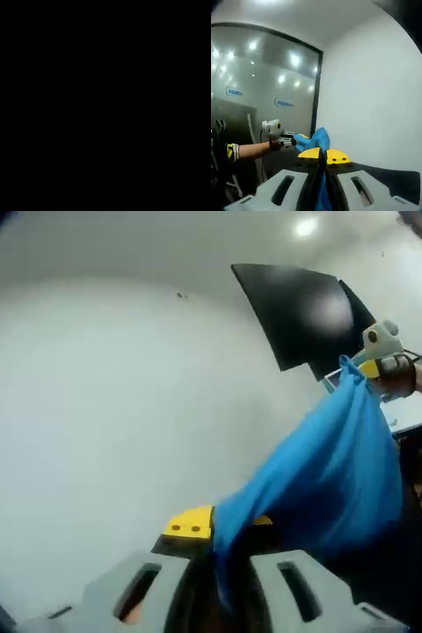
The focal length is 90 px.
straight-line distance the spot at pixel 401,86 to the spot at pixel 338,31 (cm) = 124.6
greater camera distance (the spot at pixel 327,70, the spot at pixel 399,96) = spot at pixel 327,70
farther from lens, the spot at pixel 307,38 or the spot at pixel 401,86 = spot at pixel 307,38
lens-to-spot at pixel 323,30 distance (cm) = 108.5
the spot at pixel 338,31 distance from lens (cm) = 109.3
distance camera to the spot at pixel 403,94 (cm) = 43.8
